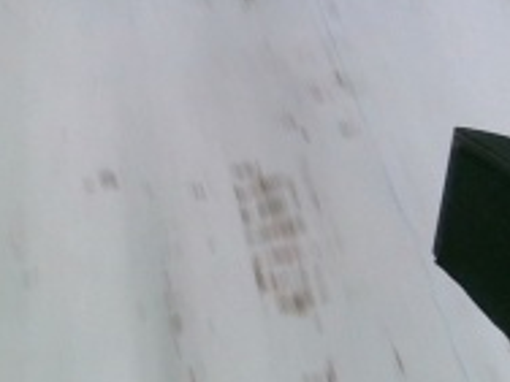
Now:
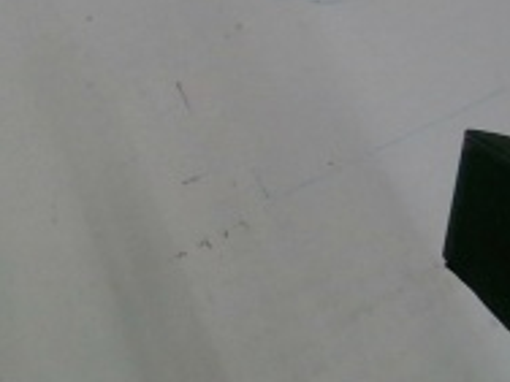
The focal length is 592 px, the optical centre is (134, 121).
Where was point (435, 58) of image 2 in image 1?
out of view
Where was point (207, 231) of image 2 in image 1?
out of view
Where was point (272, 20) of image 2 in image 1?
out of view
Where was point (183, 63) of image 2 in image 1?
out of view
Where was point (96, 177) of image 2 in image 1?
out of view
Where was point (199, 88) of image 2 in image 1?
out of view
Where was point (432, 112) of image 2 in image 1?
out of view
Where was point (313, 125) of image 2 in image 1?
out of view
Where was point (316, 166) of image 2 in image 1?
out of view
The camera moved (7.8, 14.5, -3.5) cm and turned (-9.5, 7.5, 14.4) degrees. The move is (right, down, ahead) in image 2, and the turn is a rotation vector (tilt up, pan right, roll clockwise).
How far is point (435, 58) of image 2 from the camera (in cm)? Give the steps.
In image 1: out of view, so can't triangulate
Depth ≈ 27.6 cm
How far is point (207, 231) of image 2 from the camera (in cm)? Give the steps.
In image 1: out of view, so can't triangulate
Depth ≈ 24.7 cm
